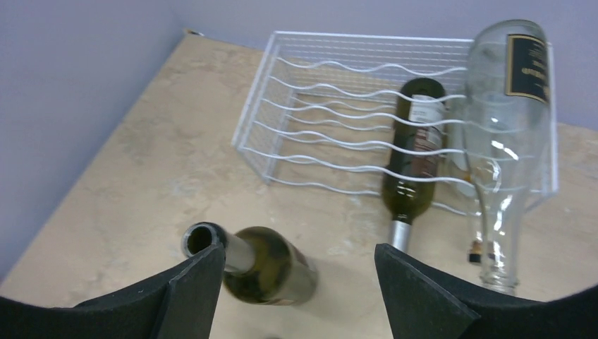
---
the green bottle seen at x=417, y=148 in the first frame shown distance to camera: 42 cm
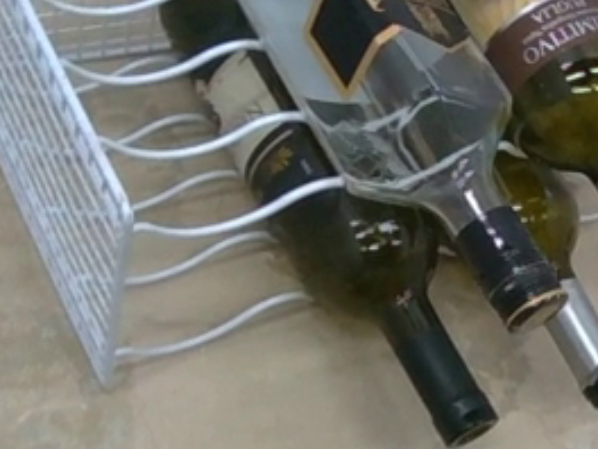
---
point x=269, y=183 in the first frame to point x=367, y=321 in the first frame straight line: 26 cm
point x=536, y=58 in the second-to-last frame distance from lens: 32 cm
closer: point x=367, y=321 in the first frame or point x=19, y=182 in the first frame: point x=367, y=321 in the first frame
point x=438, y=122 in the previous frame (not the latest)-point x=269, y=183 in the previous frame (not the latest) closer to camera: point x=438, y=122 in the previous frame (not the latest)
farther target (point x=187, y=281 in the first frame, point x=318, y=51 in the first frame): point x=318, y=51 in the first frame
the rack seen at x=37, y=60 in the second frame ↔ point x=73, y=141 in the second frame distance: 4 cm
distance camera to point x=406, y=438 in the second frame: 50 cm
